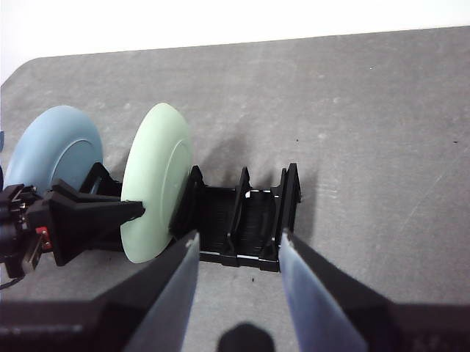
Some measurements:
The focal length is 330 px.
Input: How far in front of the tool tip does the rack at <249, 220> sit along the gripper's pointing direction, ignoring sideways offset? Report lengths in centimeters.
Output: 30.0 centimeters
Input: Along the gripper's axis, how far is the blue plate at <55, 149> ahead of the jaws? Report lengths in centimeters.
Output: 27.0 centimeters
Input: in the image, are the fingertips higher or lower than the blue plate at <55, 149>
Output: lower
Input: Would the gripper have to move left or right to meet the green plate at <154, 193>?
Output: left
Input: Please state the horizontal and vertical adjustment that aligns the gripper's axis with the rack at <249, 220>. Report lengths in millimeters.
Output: right: 13 millimeters / down: 159 millimeters
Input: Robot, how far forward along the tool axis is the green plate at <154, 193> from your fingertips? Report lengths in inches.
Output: 7.4 inches
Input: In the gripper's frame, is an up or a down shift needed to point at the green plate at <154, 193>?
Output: down
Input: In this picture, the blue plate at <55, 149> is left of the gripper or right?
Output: left
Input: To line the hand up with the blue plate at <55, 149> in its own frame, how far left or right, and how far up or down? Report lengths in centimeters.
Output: left: 22.3 centimeters / down: 4.5 centimeters
